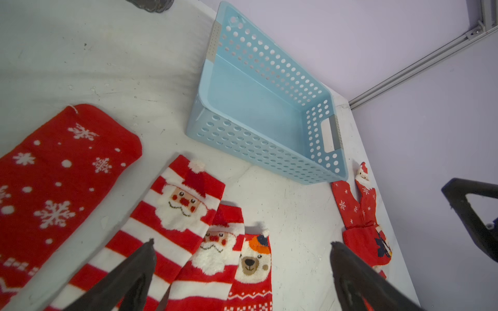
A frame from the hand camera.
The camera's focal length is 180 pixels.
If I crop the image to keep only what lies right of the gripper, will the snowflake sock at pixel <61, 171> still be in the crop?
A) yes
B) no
B

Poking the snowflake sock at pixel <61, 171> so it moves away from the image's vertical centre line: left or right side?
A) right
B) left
A

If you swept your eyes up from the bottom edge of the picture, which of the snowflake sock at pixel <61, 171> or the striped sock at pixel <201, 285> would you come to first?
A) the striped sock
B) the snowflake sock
A

